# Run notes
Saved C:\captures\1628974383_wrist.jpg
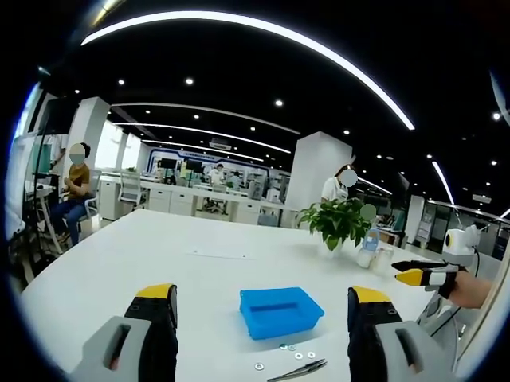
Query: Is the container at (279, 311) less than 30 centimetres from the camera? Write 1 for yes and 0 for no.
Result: 0
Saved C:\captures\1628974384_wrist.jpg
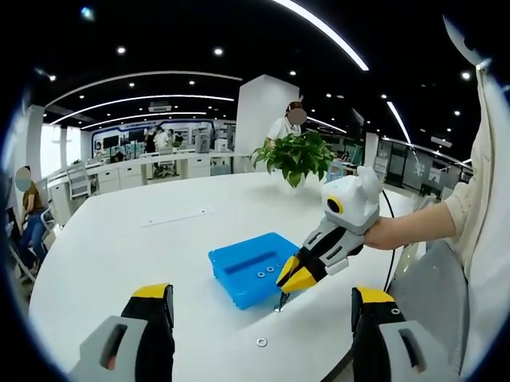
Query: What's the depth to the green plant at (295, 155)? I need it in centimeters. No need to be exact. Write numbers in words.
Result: Sixty-eight centimetres
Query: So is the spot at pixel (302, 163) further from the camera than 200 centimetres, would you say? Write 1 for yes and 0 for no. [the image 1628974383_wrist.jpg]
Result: 1
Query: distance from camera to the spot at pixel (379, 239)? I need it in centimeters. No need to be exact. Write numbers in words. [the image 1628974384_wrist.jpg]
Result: Twenty centimetres
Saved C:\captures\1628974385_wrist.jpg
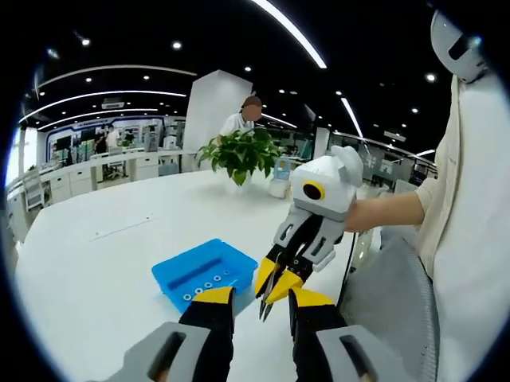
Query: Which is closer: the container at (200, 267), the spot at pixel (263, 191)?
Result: The container at (200, 267)
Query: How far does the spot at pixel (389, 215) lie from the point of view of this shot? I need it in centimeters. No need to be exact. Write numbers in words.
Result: Twenty-one centimetres
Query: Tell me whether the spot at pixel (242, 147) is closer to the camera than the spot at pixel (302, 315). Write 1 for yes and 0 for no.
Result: 0
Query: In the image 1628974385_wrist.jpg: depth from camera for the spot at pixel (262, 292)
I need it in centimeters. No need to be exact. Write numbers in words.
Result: Eighteen centimetres
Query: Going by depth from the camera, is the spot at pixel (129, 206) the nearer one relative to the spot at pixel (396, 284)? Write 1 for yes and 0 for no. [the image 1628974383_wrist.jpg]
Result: 0
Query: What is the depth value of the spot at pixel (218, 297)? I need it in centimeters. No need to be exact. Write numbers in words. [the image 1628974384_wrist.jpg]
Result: Twenty-six centimetres
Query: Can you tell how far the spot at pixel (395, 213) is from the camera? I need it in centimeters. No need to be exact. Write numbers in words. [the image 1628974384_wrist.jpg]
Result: Seventy-two centimetres
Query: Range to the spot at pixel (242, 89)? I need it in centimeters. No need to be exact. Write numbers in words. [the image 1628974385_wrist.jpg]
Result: Two hundred eighty-three centimetres
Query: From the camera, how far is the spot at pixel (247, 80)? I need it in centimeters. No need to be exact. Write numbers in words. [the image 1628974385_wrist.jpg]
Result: Two hundred eighty-four centimetres
